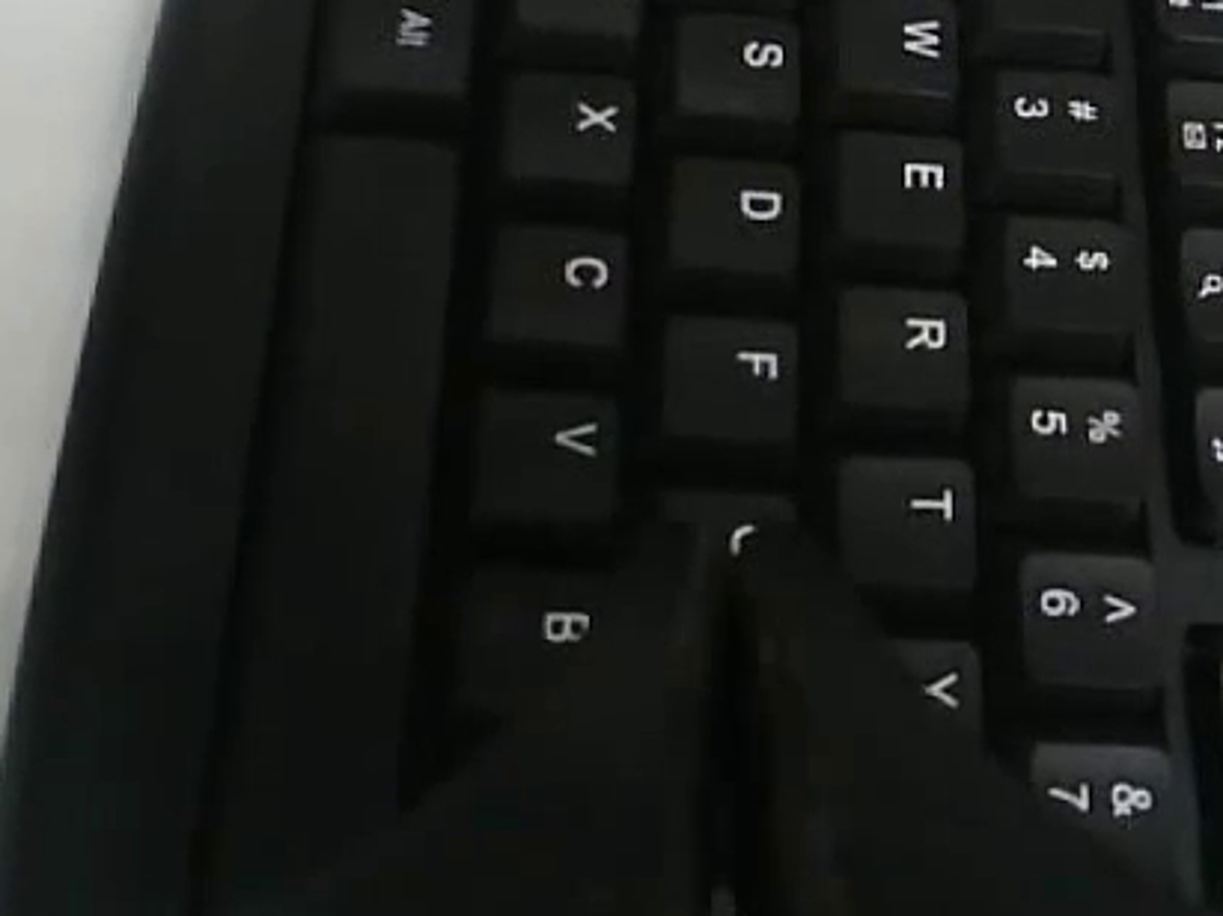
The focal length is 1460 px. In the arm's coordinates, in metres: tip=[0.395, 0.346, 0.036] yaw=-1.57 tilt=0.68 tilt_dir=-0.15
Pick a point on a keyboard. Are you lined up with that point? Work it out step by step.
Keyboard: at (742, 87)
Where the gripper would land if lowered vertically: (684, 713)
Offset right in the image ≈ 0.006 m
Offset up in the image ≈ 0.070 m
Image right, in the arm's axes = (cos(yaw), sin(yaw)) = (cos(-1.57), sin(-1.57)) = (0.001, -1.000)
Image up, in the arm's axes = (-sin(yaw), cos(yaw)) = (1.000, 0.001)
Move = offset right · image right + offset up · image up = 0.006 · (0.001, -1.000) + 0.070 · (1.000, 0.001) = (0.070, -0.006) m
Goal = tip + move = (0.395, 0.346) + (0.070, -0.006) = (0.465, 0.340) m
Distance to move = √(0.070² + (-0.006)²) = 0.070 m
Lined up (within 0.02 m)? 0.070 ≥ 0.02, so no
